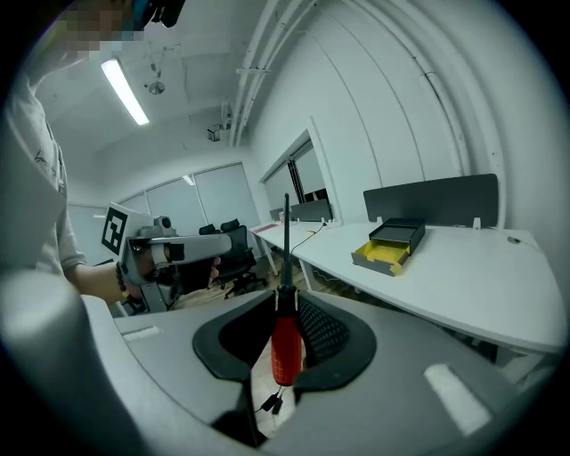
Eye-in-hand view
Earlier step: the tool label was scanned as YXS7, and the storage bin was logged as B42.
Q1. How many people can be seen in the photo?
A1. One person

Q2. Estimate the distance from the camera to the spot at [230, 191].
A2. 2.93 metres

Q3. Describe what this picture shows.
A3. A wide-angle view from a gripper in a white-walled office shows a red-handled screwdriver between its jaws, a white desk with a black and yellow box on it, and a person on the left with another gripper device.

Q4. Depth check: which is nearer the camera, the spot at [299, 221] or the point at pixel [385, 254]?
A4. The point at pixel [385, 254]

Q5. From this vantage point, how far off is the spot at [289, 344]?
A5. 0.09 metres

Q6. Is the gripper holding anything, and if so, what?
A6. Yes, it is holding a screwdriver with a red and black handle.

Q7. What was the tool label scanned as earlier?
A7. The tool label was scanned as YXS7.

